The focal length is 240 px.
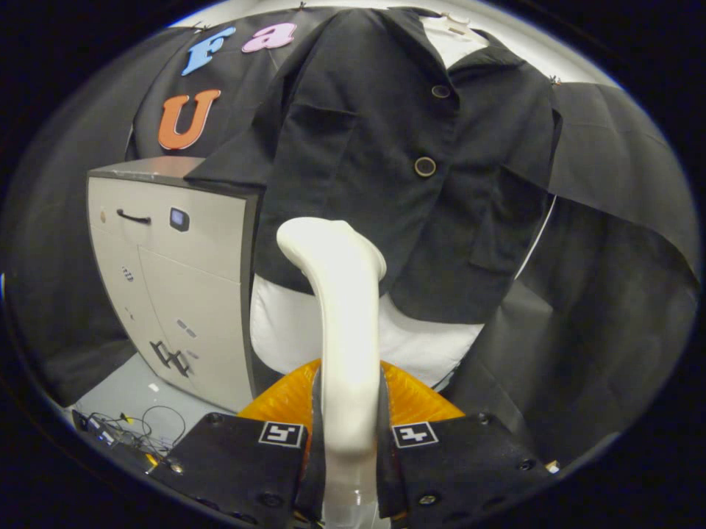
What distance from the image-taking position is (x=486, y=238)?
10.05 inches

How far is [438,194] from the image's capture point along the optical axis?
24.7cm

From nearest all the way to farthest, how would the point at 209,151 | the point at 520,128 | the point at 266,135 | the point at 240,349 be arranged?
the point at 520,128, the point at 266,135, the point at 240,349, the point at 209,151

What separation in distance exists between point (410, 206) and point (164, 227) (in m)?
0.37

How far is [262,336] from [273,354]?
36mm

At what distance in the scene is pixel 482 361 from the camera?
86.7cm

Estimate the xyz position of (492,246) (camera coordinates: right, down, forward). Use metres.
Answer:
(0.173, -0.026, 0.257)

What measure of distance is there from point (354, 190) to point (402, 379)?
210 millimetres

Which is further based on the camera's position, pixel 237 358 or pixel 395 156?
pixel 237 358

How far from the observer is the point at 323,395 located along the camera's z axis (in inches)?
3.71

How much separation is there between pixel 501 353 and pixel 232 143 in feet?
3.71

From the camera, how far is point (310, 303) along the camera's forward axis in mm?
281

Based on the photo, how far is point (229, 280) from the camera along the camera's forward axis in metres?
0.33

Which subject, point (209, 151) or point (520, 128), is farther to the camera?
point (209, 151)

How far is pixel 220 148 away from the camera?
0.25m

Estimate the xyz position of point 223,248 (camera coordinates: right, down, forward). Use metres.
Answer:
(-0.187, -0.027, 0.305)

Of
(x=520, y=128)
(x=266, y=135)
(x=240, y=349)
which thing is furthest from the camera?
(x=240, y=349)

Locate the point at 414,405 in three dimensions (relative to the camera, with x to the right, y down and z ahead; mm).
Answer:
(27, 71, 84)

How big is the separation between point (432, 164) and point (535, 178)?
0.16m

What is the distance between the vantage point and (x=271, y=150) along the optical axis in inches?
11.19

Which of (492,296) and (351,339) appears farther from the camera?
(492,296)

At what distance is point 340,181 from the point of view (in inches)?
9.29

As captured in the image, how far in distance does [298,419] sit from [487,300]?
29.4 centimetres
